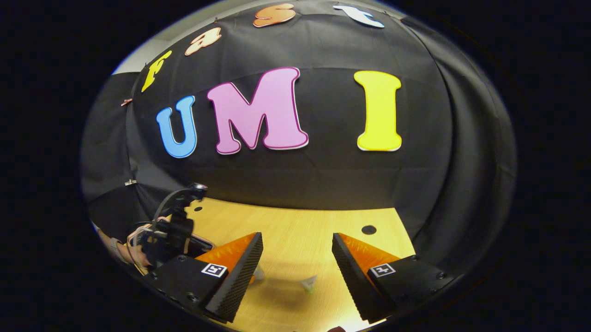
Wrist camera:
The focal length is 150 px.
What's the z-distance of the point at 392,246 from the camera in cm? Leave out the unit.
31.7

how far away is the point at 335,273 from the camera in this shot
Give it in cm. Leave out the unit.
27.9

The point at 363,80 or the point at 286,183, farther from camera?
point at 286,183

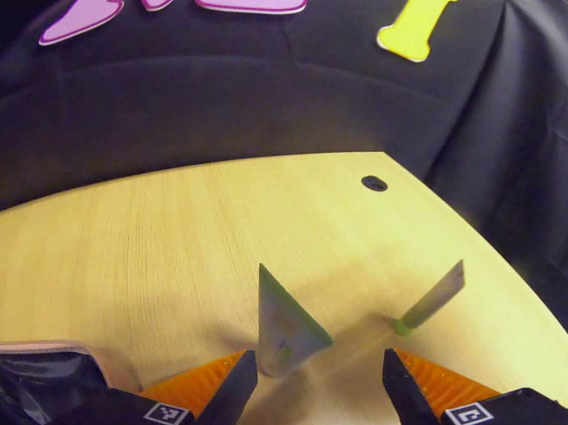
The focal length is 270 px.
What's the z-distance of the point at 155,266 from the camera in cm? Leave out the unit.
28.4

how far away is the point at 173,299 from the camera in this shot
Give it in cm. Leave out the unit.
25.4

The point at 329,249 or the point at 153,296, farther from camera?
point at 329,249

